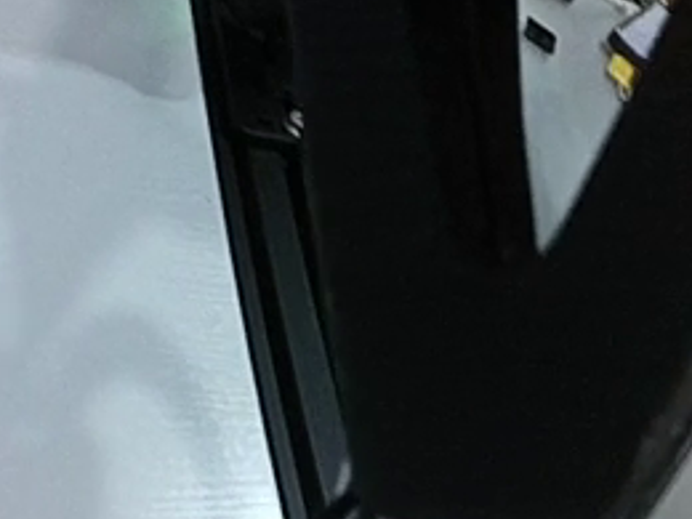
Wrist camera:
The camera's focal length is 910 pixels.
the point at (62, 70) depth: 44.9cm
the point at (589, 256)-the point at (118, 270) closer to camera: The point at (589, 256)
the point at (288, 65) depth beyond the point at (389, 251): 46.7cm
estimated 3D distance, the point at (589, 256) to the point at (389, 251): 1.2cm
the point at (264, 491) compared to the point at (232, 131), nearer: The point at (264, 491)
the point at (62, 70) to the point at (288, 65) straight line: 13.3cm
